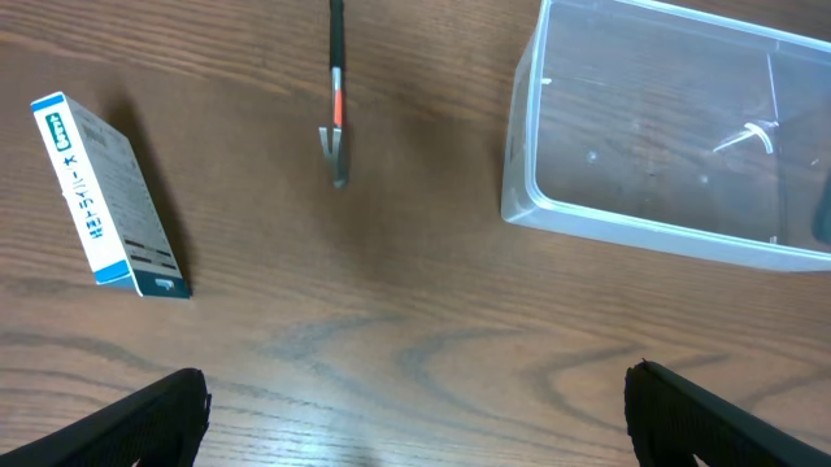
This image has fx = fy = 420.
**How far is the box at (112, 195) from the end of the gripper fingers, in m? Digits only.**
0.28

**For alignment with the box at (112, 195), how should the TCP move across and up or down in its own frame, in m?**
left: 0.21, down: 0.03

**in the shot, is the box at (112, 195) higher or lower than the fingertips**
higher

